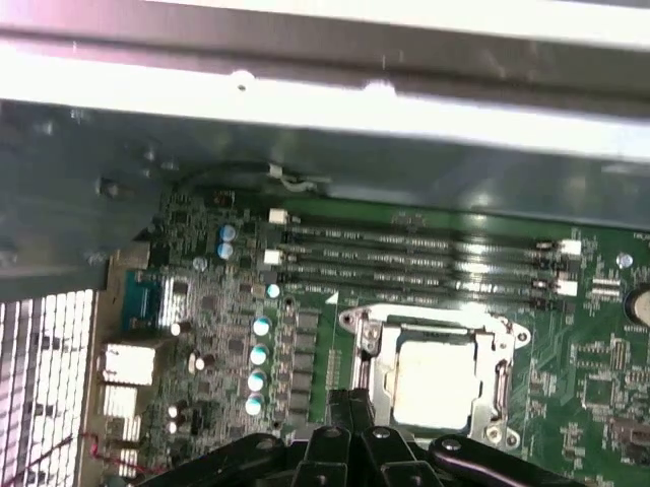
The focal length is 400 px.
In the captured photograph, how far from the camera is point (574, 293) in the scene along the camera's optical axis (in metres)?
0.200

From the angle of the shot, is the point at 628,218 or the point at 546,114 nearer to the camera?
the point at 546,114

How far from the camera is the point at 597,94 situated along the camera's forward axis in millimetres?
67

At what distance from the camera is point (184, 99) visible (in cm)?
6.8

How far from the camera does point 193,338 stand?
0.216 meters

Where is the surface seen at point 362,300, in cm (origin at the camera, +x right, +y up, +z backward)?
(2.1, -2.8, -21.7)

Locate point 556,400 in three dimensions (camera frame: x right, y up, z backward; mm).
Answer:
(127, -83, -217)

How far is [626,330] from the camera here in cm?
21.8

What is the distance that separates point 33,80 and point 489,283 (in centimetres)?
20.8

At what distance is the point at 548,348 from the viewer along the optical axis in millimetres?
218

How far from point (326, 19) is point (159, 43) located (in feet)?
0.093

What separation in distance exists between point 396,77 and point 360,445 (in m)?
0.092

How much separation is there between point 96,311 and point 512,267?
20.8 centimetres

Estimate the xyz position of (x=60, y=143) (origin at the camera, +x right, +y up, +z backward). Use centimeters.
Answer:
(-7.0, 2.8, -10.6)

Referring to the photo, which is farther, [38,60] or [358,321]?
[358,321]

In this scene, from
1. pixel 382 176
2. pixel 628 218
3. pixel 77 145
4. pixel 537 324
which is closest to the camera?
pixel 77 145

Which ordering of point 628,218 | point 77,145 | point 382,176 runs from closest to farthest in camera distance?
point 77,145, point 382,176, point 628,218

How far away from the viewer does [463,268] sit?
0.708ft

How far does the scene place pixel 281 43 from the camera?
0.067 meters

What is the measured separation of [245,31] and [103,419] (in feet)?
0.655

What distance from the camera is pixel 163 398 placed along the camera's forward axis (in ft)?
0.708

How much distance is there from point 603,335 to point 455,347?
0.085 metres

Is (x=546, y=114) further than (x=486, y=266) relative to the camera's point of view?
No
